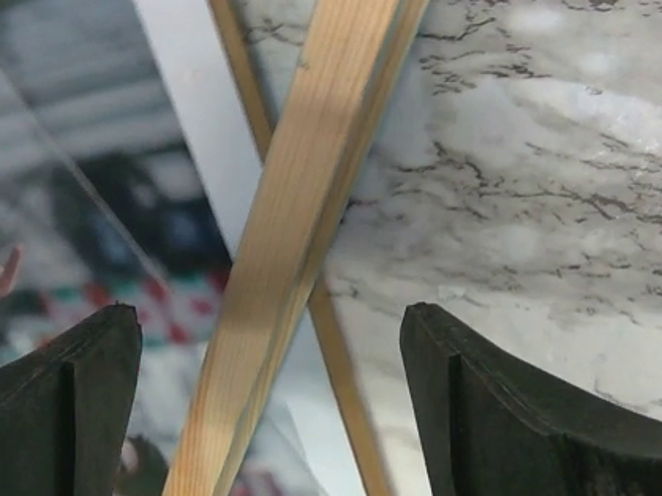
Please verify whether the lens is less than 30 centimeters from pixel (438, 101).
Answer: Yes
